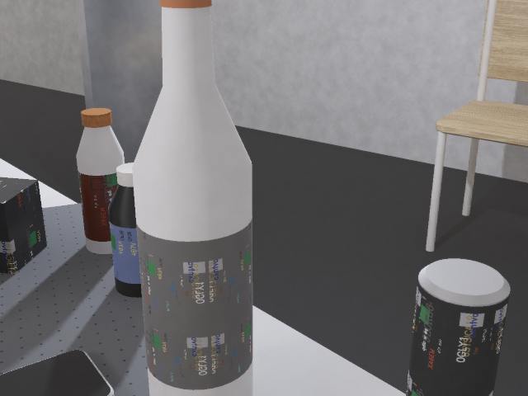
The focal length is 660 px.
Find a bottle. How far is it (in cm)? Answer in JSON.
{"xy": [97, 176], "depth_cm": 67.8}
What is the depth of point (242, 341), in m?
0.44
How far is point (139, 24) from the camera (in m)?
2.31
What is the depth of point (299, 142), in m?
3.48
